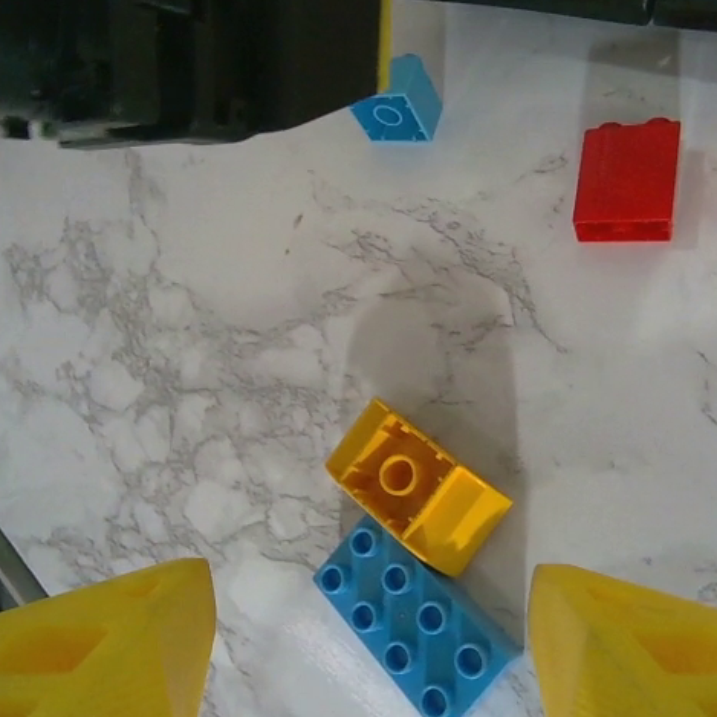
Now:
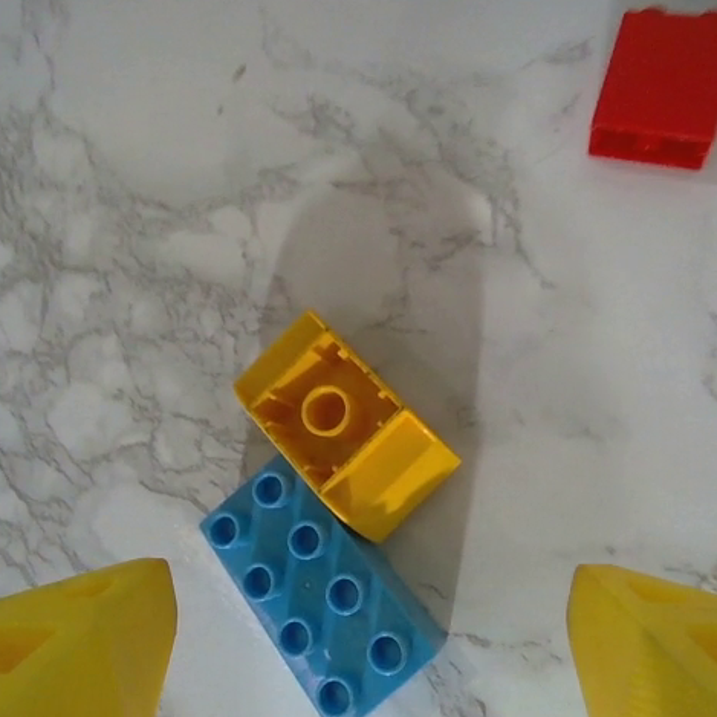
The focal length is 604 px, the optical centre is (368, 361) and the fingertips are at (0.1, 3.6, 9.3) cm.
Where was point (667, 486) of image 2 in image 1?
[685, 501]
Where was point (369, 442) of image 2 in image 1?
[434, 495]
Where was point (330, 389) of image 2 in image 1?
[399, 457]
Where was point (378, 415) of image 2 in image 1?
[438, 472]
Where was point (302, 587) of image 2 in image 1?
[398, 617]
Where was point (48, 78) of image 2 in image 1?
[155, 247]
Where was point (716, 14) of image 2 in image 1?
[658, 120]
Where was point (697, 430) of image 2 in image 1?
[703, 450]
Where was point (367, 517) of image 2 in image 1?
[442, 555]
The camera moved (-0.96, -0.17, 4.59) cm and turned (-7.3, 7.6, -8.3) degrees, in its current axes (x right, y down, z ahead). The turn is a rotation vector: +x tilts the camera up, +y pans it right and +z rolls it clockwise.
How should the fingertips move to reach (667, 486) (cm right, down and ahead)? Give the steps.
Same point in image 1: (685, 501)
Lens distortion: small
Corrected for the turn = (685, 501) rotated by (7.3, -7.6, 8.3) degrees = (567, 452)
Parallax in x = 567 - 667 = -100 px
Pixels from centre = 567 - 368 = 199 px
Depth = (focal length * move right - pixels from centre * move ahead) / parallax = (604 * (-0.96) - 199 * 4.59) / (-100) = (-579.84 - 913.41) / (-100) = -1493.25 / (-100) = 14.9 cm
Right of the camera = (x - centre x) * depth / focal length = (667 - 368) * 14.9 / 604 = 7.4 cm
Down from the camera = (y - centre y) * depth / focal length = (486 - 361) * 14.9 / 604 = 3.1 cm
From the fingertips = (right, down, depth) - fingertips = (7.4, 3.1, 14.9) - (0.1, 3.6, 9.3) = (7.3, -0.5, 5.6) cm
Between the fingers? no
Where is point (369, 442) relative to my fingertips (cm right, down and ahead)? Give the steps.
Same point in image 1: (434, 495)
Lens distortion: small
Corrected for the turn = (434, 495) rotated by (7.3, -7.6, 8.3) degrees = (339, 418)
Parallax in x = 339 - 369 = -30 px
Pixels from centre = 339 - 368 = -29 px
Depth = (focal length * move right - pixels from centre * move ahead) / parallax = (604 * (-0.96) - (-29) * 4.59) / (-30) = (-579.84 - (-133.11)) / (-30) = -446.73 / (-30) = 14.9 cm
Right of the camera = (x - centre x) * depth / focal length = (369 - 368) * 14.9 / 604 = 0.0 cm
Down from the camera = (y - centre y) * depth / focal length = (442 - 361) * 14.9 / 604 = 2.0 cm
From the fingertips = (right, down, depth) - fingertips = (0.0, 2.0, 14.9) - (0.1, 3.6, 9.3) = (-0.1, -1.6, 5.6) cm
Between the fingers? no
